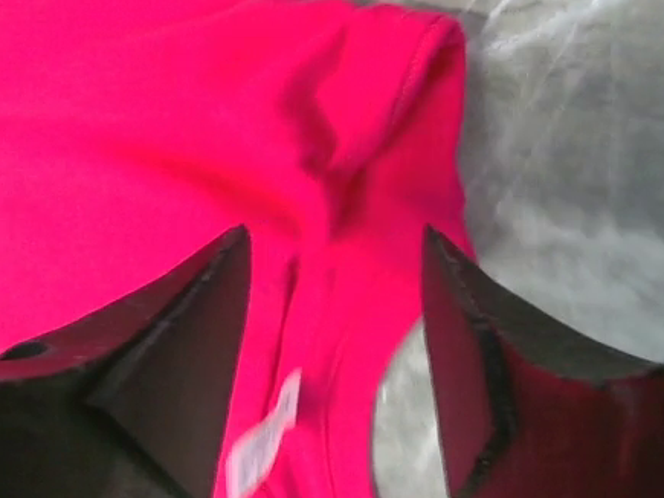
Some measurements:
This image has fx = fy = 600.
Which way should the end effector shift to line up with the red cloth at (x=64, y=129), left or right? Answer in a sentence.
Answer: That's left.
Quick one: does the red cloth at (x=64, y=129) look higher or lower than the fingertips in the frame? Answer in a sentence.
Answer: The red cloth at (x=64, y=129) is higher in the frame.
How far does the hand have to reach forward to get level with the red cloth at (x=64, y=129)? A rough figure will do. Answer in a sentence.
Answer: That'd be 2 inches.
